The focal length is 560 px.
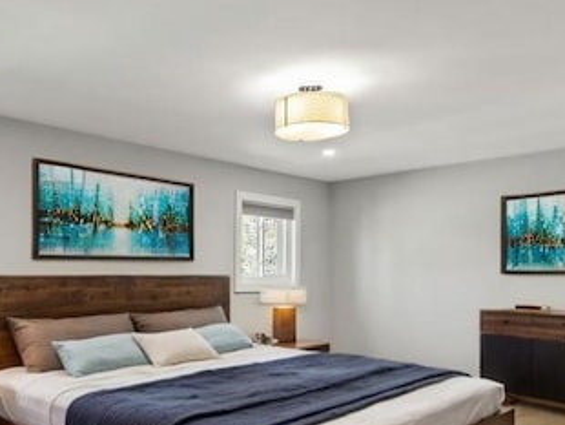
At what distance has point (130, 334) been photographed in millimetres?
4069

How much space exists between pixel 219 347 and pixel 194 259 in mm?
1119

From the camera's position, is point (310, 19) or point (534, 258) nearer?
point (310, 19)

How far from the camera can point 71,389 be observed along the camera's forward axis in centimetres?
303

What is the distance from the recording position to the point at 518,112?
4.33 meters

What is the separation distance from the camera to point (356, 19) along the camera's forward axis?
8.90ft

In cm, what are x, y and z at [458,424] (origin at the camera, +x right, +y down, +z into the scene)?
(97, 120, 316)

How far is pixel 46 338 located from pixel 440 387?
265cm

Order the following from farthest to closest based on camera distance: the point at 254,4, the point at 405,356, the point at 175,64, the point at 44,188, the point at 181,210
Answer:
1. the point at 405,356
2. the point at 181,210
3. the point at 44,188
4. the point at 175,64
5. the point at 254,4

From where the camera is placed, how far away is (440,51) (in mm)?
3151

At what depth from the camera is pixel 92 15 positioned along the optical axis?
2.57m

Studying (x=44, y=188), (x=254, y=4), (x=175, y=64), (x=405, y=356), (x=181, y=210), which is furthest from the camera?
(x=405, y=356)

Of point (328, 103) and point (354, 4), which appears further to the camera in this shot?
point (328, 103)

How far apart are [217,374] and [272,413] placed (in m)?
0.96

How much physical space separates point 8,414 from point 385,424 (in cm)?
228

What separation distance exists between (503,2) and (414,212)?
4.00 metres

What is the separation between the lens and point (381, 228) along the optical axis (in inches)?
265

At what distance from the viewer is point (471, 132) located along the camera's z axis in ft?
16.0

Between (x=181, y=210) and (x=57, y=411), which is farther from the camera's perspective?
(x=181, y=210)

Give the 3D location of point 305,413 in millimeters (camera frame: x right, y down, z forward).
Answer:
(104, 980, 2659)

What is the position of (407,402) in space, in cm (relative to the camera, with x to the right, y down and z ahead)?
(68, 105, 308)

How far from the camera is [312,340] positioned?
261 inches

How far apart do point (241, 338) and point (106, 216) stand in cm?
158
